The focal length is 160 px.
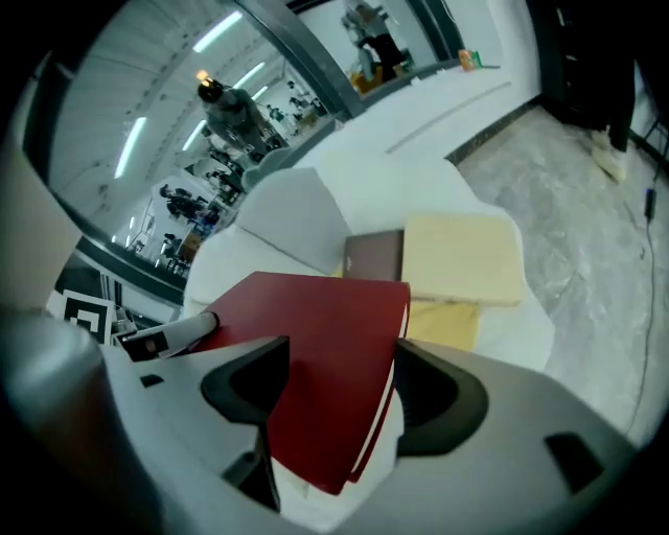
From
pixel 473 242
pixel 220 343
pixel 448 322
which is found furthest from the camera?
pixel 448 322

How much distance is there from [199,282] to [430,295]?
51.2 cm

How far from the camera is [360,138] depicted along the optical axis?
1.537ft

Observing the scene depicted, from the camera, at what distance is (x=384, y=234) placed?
0.372 meters

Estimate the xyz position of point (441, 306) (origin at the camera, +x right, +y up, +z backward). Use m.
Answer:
(0.211, -0.090, -0.290)

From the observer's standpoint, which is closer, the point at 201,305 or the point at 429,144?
the point at 201,305

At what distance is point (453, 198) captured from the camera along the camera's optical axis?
321mm

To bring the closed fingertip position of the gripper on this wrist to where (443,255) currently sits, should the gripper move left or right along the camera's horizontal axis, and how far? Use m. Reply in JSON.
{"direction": "right", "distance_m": 0.190}

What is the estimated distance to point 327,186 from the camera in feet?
1.320

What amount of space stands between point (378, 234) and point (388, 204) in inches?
3.27

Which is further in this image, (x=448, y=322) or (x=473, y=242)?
(x=448, y=322)

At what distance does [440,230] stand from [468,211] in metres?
0.142

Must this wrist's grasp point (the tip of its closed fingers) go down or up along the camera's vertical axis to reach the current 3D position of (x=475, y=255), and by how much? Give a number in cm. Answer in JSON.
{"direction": "up", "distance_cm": 6.8}

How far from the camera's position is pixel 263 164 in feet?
3.146

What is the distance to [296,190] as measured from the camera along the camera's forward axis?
1.274 feet

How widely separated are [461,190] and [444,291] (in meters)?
0.270

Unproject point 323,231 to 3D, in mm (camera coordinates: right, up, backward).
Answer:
(-46, 88, -422)

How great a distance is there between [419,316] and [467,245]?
17.3 centimetres

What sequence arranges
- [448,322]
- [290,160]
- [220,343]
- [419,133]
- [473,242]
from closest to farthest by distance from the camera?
[220,343], [473,242], [448,322], [419,133], [290,160]

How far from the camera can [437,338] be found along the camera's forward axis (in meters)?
0.272

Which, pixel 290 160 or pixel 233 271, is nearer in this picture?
pixel 233 271

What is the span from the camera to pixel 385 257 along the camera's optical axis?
13.72 inches

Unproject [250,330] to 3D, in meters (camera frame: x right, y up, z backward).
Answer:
(-0.074, -0.055, -0.114)

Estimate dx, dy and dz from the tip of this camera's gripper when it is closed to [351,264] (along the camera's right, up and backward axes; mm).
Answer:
(35, 51, -279)

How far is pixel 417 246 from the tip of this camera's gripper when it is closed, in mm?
241

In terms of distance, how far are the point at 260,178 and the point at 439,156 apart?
3.723ft

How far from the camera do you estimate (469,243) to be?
0.769 feet
